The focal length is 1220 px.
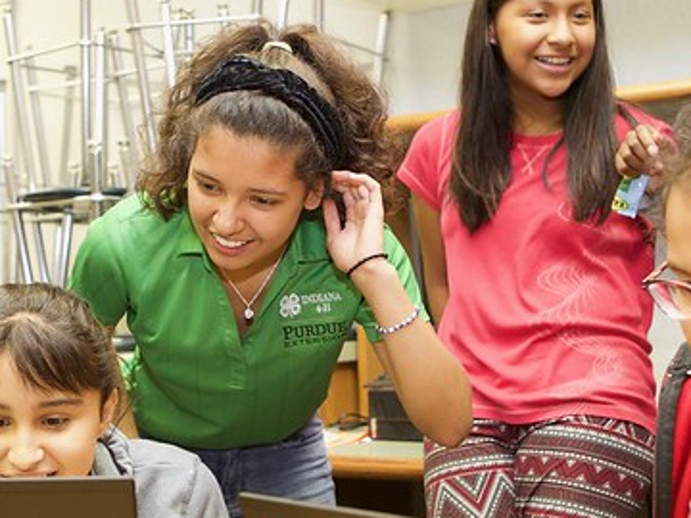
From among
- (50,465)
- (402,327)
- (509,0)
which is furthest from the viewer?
(509,0)

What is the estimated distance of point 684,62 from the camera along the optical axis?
121 inches

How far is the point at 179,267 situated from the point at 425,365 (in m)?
0.39

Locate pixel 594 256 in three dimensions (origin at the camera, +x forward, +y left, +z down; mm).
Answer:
(1891, -381, -4)

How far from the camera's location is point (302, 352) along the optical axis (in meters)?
1.80

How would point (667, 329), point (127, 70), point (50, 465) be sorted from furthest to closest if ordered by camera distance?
point (127, 70)
point (667, 329)
point (50, 465)

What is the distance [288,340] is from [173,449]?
0.25m

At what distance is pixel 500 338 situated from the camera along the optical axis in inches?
74.0

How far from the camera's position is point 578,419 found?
175 cm

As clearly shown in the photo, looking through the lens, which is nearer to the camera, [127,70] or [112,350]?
[112,350]

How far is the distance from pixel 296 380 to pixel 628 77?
1.71 meters

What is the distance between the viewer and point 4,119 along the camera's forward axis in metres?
4.34

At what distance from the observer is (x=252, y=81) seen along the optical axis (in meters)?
1.63

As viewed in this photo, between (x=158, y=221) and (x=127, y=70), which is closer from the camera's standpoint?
(x=158, y=221)

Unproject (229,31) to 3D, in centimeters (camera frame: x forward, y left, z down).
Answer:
(182, 17, -34)

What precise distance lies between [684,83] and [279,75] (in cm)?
137

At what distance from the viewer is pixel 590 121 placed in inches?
77.3

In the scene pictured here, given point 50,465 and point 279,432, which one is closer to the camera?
point 50,465

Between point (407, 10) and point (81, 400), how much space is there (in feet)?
7.47

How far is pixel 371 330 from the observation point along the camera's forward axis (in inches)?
70.2

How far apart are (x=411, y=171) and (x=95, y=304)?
66cm

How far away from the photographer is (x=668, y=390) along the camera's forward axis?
123 centimetres

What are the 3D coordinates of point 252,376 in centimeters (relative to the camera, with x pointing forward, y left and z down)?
(179, 14, 17)
